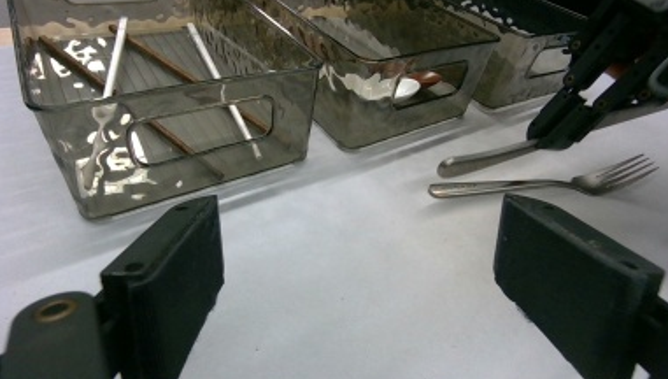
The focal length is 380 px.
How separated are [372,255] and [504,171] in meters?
0.156

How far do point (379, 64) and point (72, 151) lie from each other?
0.185 meters

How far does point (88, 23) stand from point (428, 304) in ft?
1.322

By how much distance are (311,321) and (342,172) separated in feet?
0.400

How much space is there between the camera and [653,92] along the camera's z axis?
0.221m

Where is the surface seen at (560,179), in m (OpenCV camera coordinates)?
(0.190, -0.008, 0.320)

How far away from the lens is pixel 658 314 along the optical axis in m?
0.065

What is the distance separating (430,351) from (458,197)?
127 millimetres

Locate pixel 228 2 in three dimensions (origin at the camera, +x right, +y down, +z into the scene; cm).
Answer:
(-9.3, -16.5, 33.3)

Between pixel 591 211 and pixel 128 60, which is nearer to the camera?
pixel 591 211

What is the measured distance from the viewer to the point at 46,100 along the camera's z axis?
11.10 inches

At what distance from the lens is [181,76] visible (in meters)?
0.338

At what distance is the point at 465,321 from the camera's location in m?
0.207

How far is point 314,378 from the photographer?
0.173m

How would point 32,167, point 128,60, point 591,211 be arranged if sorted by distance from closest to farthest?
point 32,167
point 591,211
point 128,60

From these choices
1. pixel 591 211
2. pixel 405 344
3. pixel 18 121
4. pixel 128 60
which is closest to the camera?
pixel 405 344

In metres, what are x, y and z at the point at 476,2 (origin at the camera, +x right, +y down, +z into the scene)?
(0.191, -0.252, 0.513)

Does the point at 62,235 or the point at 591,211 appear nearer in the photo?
the point at 62,235

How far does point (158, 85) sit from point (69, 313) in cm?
31.2

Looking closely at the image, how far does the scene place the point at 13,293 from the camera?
17.8 cm

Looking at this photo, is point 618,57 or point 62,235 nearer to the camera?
point 62,235

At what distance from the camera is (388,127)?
308 mm

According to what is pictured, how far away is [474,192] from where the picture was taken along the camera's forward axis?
0.287 m
